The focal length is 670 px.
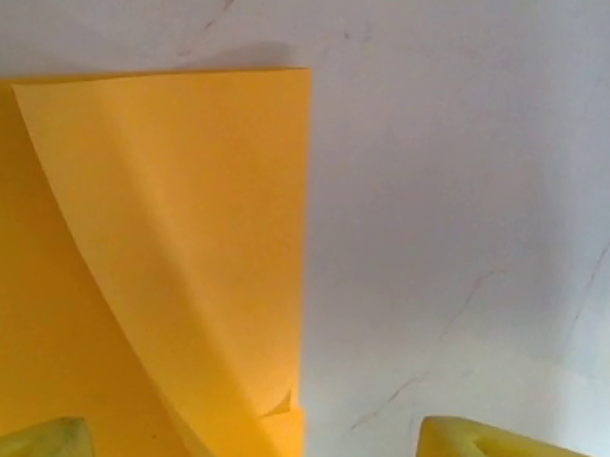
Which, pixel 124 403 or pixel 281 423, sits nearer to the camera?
pixel 124 403

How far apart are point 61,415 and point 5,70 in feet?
0.260

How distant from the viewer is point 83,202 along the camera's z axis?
0.144 metres

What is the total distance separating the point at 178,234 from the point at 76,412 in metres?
0.049

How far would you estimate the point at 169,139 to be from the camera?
0.156 meters

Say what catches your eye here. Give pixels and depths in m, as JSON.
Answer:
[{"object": "counter", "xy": [463, 53], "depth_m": 0.234}]

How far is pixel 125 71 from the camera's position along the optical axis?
0.475 ft

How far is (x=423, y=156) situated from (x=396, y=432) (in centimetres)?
10.5

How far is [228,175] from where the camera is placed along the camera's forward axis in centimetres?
17.2

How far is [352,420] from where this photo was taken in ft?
0.770

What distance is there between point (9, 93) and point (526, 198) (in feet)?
0.728

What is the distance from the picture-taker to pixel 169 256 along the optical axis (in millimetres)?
164

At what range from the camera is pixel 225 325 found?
182mm

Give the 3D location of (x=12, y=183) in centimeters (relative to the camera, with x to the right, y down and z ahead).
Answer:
(-6.0, -0.9, 13.1)

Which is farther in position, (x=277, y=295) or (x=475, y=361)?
(x=475, y=361)

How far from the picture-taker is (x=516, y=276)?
29.7 centimetres

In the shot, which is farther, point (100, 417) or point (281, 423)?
point (281, 423)

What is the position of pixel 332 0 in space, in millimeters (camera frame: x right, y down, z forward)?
(7, -63, 184)
